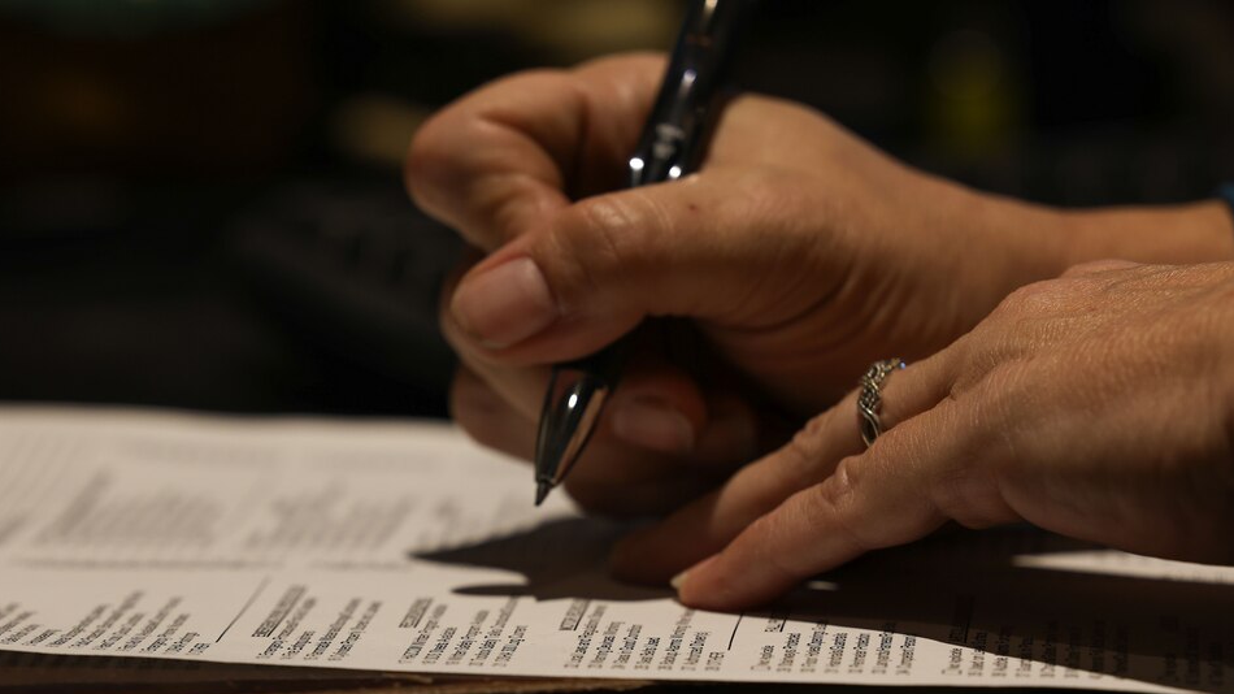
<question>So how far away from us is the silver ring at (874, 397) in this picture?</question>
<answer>18 in.</answer>
